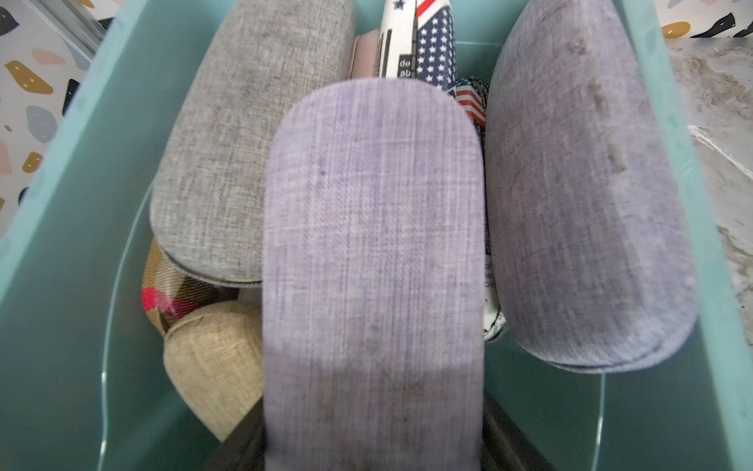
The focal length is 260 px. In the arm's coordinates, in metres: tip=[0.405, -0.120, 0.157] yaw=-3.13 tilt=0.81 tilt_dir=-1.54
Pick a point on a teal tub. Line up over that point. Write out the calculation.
Teal tub: at (92, 409)
Spot straight below the gripper: (372, 394)
Error right in the image ≈ -0.115 m
Error up in the image ≈ -0.008 m
Image right, in the arm's axes = (cos(yaw), sin(yaw)) = (cos(-3.13), sin(-3.13)) = (-1.000, -0.012)
Image up, in the arm's axes = (-sin(yaw), cos(yaw)) = (0.012, -1.000)
Move = error right · image right + error up · image up = -0.115 · (-1.000, -0.012) + (-0.008) · (0.012, -1.000) = (0.115, 0.009) m
Target = tip + move = (0.405, -0.120) + (0.115, 0.009) = (0.520, -0.111) m
Distance to move = √(0.115² + 0.009²) = 0.115 m
Lined up already (within 0.02 m)? 0.115 ≥ 0.02, so no
